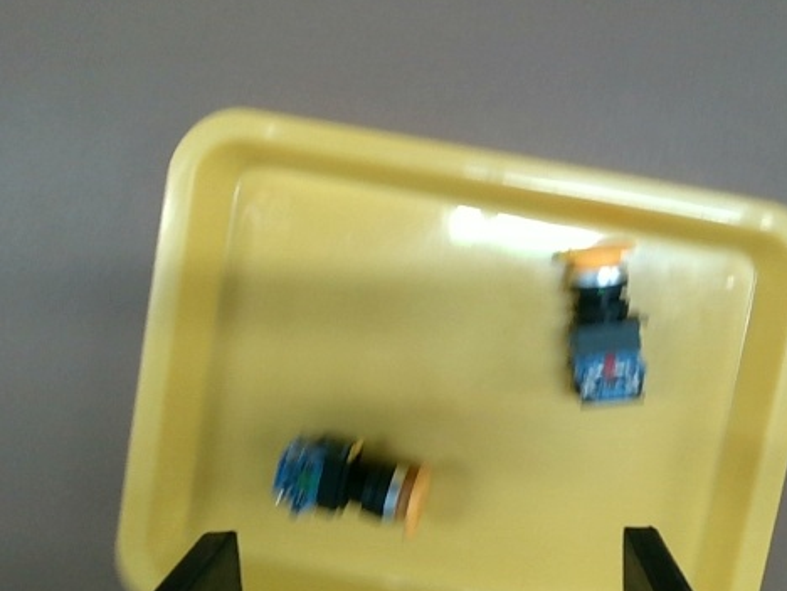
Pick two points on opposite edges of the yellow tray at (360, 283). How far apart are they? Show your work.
True span ≈ 33.2 cm
Edges: (143, 350), (783, 468)
Span in the image = sqrt((783 - 143)^2 + (468 - 350)^2) = 651 px
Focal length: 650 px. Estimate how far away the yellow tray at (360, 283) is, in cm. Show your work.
Distance from the camera = focal length * true span / span in the image = 650 * 33.2 / 651 = 33.1 cm
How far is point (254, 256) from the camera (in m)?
0.350
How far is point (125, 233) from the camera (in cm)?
35.1
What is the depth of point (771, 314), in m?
0.336
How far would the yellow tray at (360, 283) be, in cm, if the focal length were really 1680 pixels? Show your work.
Distance from the camera = focal length * true span / span in the image = 1680 * 33.2 / 651 = 85.7 cm
